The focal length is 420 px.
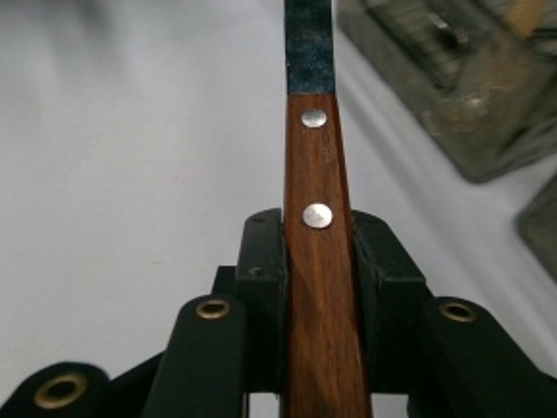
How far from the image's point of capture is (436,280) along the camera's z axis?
18.1 cm

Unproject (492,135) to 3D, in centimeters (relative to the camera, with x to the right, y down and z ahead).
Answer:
(9.4, -3.2, 18.6)

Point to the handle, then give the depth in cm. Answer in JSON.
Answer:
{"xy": [322, 270], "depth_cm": 8.1}

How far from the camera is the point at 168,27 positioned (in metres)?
0.284

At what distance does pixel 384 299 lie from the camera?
0.070 metres

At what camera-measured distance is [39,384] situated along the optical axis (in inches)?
2.12

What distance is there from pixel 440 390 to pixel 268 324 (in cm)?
2.8

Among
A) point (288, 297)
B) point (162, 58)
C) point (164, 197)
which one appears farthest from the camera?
point (162, 58)

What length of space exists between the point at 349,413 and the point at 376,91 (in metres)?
0.207

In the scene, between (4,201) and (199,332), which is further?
(4,201)

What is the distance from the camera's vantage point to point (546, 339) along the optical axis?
0.166 m

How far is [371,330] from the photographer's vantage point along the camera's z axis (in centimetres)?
7.3

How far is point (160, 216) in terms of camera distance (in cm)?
20.5

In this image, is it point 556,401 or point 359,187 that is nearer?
point 556,401

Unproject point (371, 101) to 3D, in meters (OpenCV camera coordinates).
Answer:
(0.052, -0.061, 0.237)

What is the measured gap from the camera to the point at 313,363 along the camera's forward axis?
70mm

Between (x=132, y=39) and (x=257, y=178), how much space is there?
14.9 cm

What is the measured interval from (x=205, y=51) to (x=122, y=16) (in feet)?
0.256
